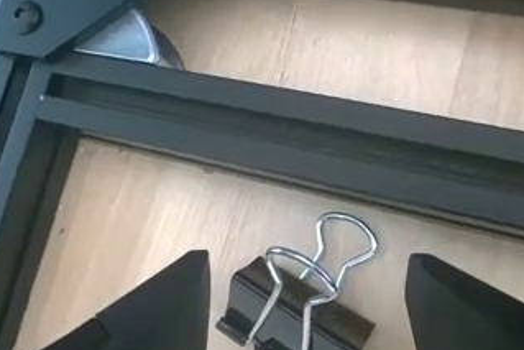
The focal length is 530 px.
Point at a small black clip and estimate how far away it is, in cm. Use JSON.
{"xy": [307, 337], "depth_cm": 11.8}
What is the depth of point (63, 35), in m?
0.14
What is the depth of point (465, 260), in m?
0.11
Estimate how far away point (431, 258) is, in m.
0.10
